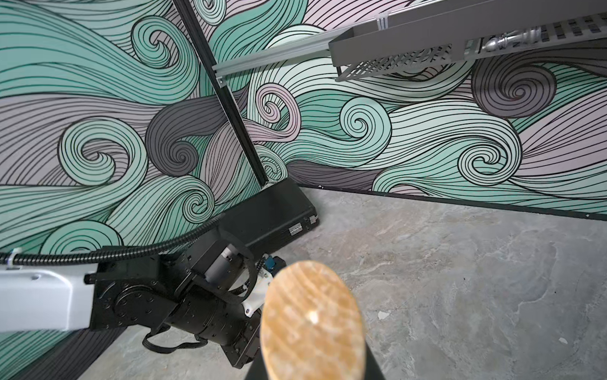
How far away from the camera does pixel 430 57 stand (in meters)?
0.38

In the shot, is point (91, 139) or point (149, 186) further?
point (149, 186)

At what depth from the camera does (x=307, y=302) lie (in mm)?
72

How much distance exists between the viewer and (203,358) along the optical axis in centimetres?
48.4

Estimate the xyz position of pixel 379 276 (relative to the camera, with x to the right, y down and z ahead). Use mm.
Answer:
(159, 168, 509)

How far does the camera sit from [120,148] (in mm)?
641

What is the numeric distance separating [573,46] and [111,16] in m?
0.92

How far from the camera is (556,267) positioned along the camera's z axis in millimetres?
422

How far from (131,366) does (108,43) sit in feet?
2.21

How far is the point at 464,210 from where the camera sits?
58.0 centimetres

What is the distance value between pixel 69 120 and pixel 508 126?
3.026 feet

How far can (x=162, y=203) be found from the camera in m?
0.73

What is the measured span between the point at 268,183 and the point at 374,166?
46.1 cm

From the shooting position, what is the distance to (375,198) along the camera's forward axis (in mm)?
708

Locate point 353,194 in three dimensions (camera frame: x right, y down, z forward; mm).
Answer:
(154, 13, 750)

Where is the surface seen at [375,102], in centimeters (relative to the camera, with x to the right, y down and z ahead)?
(17.7, -19.8, 61.2)

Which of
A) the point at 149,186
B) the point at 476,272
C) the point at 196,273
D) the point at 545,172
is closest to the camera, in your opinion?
the point at 196,273

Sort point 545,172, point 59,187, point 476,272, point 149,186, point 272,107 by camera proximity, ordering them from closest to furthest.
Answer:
point 476,272 < point 545,172 < point 59,187 < point 149,186 < point 272,107

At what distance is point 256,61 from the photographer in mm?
709

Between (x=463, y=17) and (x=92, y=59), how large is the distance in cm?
73.6

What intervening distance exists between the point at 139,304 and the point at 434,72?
0.61m

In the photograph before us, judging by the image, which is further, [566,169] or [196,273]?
[566,169]

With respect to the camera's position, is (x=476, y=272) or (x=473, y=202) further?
(x=473, y=202)
